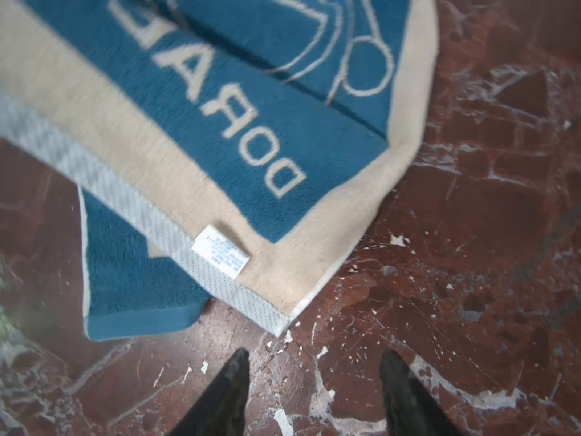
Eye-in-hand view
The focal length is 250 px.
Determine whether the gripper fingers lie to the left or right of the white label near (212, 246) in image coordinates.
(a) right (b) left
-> (a) right
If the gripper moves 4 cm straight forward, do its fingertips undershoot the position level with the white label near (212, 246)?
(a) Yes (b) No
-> (a) Yes
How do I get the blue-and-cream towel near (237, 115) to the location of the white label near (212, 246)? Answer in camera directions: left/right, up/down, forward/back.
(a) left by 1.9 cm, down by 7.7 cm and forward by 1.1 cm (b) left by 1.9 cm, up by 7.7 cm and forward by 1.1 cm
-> (a) left by 1.9 cm, down by 7.7 cm and forward by 1.1 cm
